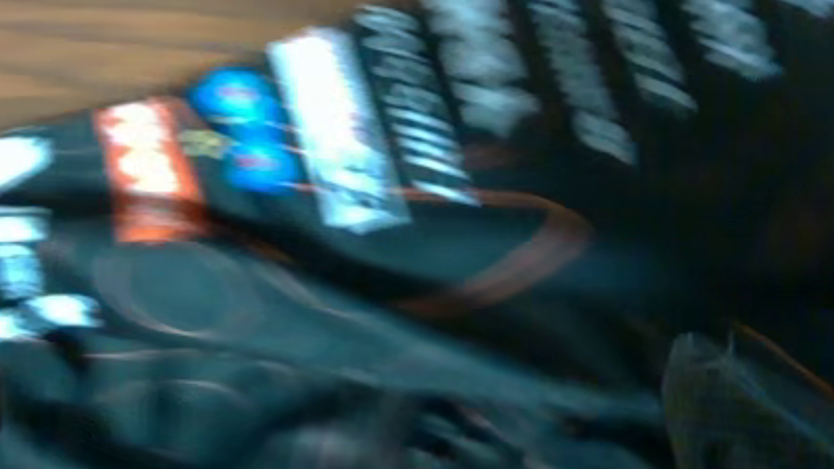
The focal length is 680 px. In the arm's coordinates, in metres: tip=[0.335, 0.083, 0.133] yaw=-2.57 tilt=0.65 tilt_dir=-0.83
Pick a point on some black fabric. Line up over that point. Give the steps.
Black fabric: at (334, 274)
Spot straight below the gripper: (379, 335)
Gap right in the picture ≈ -0.015 m
Gap up in the picture ≈ 0.021 m
Picture right, in the arm's axes = (cos(yaw), sin(yaw)) = (cos(-2.57), sin(-2.57)) = (-0.841, -0.541)
Picture up, in the arm's axes = (-sin(yaw), cos(yaw)) = (0.541, -0.841)
Move = gap right × picture right + gap up × picture up = -0.015 × (-0.841, -0.541) + 0.021 × (0.541, -0.841) = (0.024, -0.010) m
Goal = tip + move = (0.335, 0.083) + (0.024, -0.010) = (0.359, 0.073) m
Length of the move = √(0.024² + (-0.010)²) = 0.026 m
Lined up before moving (within 0.02 m)? 0.026 ≥ 0.02, so no
